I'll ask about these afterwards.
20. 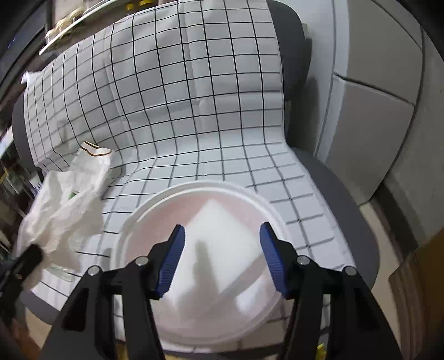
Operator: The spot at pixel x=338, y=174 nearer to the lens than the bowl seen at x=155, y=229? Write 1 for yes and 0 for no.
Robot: 0
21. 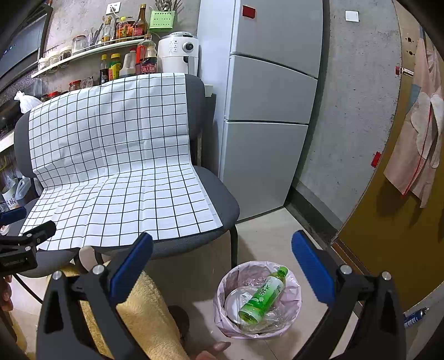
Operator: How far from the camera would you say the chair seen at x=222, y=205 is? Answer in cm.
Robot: 44.0 cm
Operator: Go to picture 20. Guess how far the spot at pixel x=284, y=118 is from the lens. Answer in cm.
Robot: 31.8 cm
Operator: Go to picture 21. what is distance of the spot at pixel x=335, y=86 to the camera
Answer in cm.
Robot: 63.1 cm
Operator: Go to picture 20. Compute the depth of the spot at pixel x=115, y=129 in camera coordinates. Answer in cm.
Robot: 29.9 cm
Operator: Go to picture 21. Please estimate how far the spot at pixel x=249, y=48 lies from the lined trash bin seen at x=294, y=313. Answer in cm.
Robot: 87.2 cm
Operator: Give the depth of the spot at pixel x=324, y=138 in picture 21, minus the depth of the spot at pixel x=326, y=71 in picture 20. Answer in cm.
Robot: 52.4 cm
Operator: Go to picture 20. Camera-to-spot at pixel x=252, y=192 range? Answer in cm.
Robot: 15.0 cm
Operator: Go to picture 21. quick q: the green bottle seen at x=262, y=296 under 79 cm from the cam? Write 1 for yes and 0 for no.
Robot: 1
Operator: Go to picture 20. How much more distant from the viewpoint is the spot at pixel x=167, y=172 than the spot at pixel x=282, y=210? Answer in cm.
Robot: 8.5 cm
